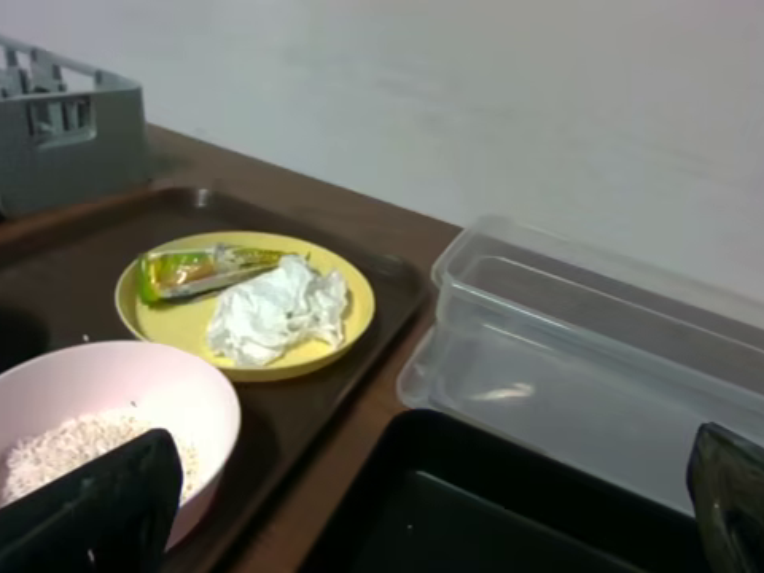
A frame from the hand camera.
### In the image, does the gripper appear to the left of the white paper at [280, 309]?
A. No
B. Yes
A.

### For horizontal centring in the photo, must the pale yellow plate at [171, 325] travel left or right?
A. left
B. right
B.

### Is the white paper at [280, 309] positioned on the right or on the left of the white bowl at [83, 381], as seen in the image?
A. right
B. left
A.

